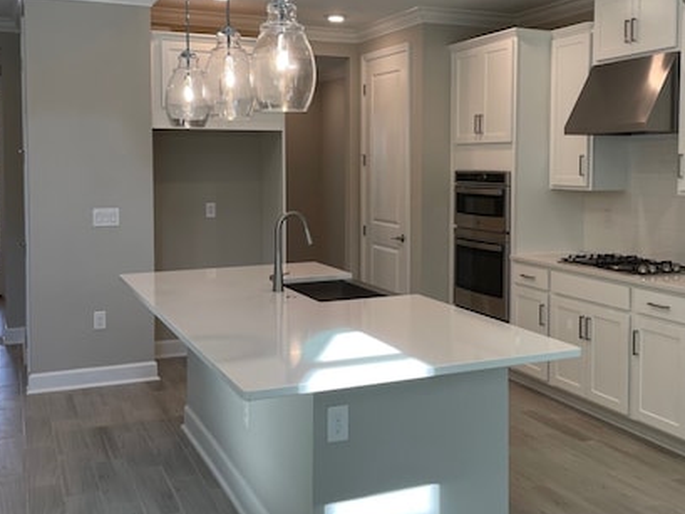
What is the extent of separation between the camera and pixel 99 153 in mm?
5324

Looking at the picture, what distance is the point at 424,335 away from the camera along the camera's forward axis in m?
2.83

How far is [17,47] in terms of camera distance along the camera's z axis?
21.9 ft

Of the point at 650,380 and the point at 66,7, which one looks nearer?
the point at 650,380

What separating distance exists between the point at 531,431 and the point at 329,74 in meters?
4.47

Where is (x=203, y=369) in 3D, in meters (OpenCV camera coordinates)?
(-0.71, 0.57, 4.19)

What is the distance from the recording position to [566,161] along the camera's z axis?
16.4ft

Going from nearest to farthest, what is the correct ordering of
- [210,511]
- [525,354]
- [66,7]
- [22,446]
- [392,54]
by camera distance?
[525,354] < [210,511] < [22,446] < [66,7] < [392,54]

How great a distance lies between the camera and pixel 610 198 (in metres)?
5.08

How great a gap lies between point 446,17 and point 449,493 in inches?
151

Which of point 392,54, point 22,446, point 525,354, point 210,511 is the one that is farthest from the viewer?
point 392,54

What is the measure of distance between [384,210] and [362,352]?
376 cm

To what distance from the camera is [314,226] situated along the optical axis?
26.8 feet

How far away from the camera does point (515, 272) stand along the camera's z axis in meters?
5.14

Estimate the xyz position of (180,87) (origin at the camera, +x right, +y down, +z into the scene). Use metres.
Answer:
(-0.74, -0.78, 3.65)

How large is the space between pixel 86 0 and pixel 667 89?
11.9ft

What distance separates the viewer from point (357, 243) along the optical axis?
22.2 feet

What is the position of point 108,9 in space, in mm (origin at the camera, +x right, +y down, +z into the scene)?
(-1535, -1629, 5218)

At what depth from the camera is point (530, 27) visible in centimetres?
577

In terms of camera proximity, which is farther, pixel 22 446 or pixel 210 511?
pixel 22 446

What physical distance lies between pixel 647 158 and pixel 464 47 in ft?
5.15

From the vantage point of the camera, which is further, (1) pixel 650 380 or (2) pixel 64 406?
(2) pixel 64 406

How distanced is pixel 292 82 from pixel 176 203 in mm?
3679
